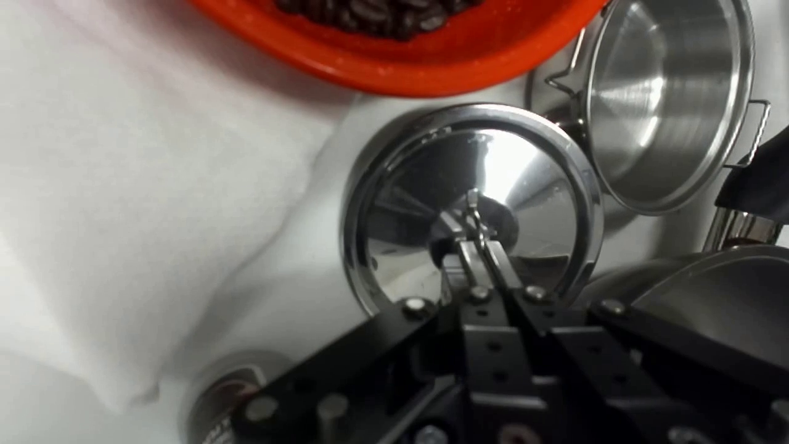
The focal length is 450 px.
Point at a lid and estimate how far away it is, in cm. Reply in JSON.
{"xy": [489, 148], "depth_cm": 16.6}
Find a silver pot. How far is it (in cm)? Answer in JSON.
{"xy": [653, 118], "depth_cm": 22.2}
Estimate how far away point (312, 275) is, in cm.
16.5
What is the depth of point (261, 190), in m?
0.143
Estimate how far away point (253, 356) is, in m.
0.154
